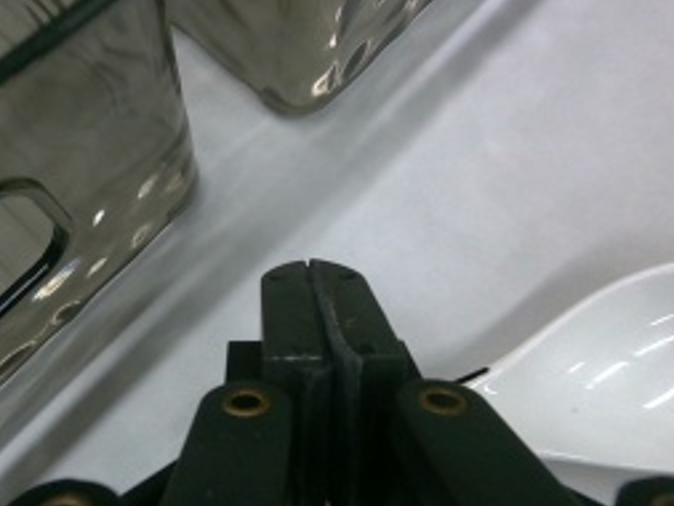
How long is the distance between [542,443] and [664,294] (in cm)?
4.3

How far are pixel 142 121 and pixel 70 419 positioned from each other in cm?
7.1

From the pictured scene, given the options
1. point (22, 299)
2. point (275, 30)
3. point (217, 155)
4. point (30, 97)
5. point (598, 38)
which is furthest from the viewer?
point (598, 38)

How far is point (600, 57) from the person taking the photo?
16.6cm

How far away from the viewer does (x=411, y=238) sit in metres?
0.144

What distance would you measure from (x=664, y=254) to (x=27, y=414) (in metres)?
0.155

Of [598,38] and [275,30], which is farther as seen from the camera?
[598,38]

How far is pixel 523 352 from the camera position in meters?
0.130

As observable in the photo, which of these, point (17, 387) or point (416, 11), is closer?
point (17, 387)

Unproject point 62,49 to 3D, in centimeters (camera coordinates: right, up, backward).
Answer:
(-3.2, 2.4, -6.5)

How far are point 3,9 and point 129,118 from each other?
0.093 metres

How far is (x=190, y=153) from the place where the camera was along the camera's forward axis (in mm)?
120

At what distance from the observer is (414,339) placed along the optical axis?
0.137 metres

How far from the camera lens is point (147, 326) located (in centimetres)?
12.9

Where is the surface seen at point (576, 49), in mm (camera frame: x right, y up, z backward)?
(64, 55, -166)

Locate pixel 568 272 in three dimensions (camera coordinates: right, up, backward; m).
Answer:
(0.055, -0.005, -0.147)

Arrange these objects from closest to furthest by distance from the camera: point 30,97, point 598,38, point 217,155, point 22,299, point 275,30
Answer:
point 30,97, point 22,299, point 275,30, point 217,155, point 598,38

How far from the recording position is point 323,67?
130mm

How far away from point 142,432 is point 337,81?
0.094 m

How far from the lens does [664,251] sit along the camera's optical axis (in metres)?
0.152

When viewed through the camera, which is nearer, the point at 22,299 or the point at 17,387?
the point at 22,299

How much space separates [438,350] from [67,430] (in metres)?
0.086

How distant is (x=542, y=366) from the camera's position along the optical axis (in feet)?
0.431
